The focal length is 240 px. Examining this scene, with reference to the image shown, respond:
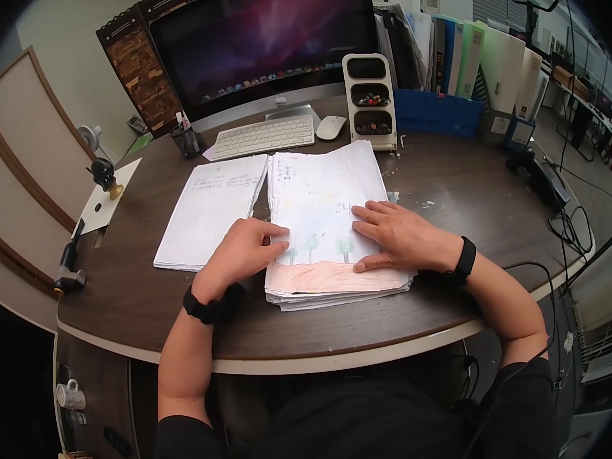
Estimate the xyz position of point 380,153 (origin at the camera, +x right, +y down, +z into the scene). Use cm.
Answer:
(17.1, -17.4, 50.0)

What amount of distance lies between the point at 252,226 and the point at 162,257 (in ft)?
0.840

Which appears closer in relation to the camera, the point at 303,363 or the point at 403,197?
the point at 303,363

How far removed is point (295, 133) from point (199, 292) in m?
0.455

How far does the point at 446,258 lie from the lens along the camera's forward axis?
0.838 ft

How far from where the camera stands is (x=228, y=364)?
0.303m

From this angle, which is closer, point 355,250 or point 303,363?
point 303,363

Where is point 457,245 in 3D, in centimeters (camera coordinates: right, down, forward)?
(19.6, 1.9, 25.7)

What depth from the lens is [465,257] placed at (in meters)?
0.246

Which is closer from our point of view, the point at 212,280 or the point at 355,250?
the point at 212,280

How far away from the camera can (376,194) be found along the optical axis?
0.396 m

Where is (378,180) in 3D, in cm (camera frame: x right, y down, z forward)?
(13.0, -8.9, 40.4)

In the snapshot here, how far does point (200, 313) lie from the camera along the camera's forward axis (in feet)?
0.843

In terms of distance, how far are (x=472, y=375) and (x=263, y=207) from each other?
56.6cm

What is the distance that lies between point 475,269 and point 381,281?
0.447ft

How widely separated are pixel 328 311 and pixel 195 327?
18.7 centimetres

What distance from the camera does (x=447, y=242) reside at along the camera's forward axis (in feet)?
0.853

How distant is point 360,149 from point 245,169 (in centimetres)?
26.2

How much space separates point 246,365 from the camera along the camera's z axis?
301 mm

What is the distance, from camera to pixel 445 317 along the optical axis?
0.290 m

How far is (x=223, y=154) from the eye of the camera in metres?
0.573
